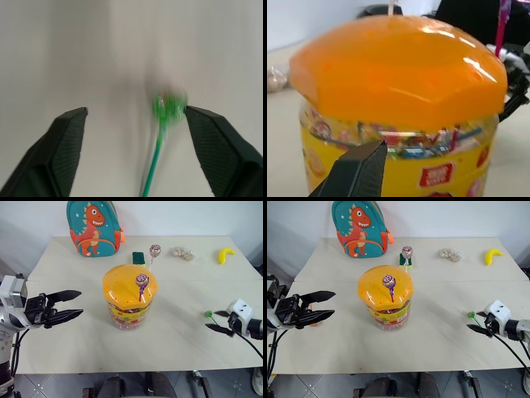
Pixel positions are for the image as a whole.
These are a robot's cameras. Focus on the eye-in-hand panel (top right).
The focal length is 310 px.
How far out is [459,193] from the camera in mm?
189

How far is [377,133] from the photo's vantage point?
0.538 ft

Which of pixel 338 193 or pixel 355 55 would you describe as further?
pixel 355 55

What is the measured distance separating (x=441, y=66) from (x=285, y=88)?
520 mm

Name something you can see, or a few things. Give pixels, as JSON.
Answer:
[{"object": "jar", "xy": [398, 178]}]

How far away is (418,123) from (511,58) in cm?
35.1

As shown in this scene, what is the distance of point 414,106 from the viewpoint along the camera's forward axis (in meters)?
0.155

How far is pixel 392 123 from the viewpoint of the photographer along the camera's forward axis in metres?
0.159

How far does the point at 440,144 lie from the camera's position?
17.0cm

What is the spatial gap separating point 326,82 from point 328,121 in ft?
0.074

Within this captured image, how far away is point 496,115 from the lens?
0.199 metres

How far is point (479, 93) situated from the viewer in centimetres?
16.8

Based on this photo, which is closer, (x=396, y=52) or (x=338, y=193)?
(x=338, y=193)

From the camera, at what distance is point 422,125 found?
158 millimetres

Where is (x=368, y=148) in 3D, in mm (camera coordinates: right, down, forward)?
(-9, 15, 94)

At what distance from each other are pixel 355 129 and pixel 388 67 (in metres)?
0.037

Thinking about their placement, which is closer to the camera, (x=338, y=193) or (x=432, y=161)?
(x=338, y=193)

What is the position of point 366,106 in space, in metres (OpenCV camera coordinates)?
(-0.016, 0.004, 0.158)
